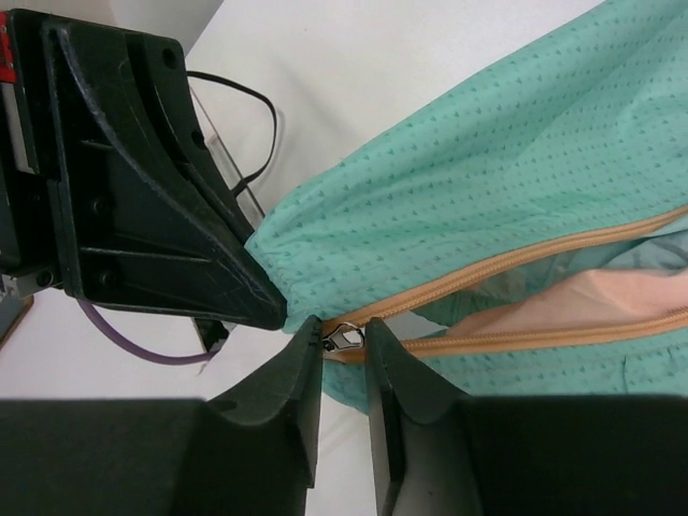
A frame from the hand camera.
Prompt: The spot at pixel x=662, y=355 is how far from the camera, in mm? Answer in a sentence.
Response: The z-distance from the camera to the spot at pixel x=662, y=355 is 181 millimeters.

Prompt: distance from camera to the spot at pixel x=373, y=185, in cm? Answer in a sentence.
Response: Looking through the camera, the spot at pixel x=373, y=185 is about 15.4 centimeters away.

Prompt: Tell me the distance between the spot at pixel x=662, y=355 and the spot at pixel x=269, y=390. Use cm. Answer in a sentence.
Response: The straight-line distance between the spot at pixel x=662, y=355 and the spot at pixel x=269, y=390 is 18.3 centimeters.

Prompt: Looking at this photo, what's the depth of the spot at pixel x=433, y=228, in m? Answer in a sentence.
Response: The camera is separated from the spot at pixel x=433, y=228 by 0.162 meters.

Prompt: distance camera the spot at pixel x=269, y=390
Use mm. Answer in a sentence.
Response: The estimated depth of the spot at pixel x=269, y=390 from the camera is 85 millimeters.

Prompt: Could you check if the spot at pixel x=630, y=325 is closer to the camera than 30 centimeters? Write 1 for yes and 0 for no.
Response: 1

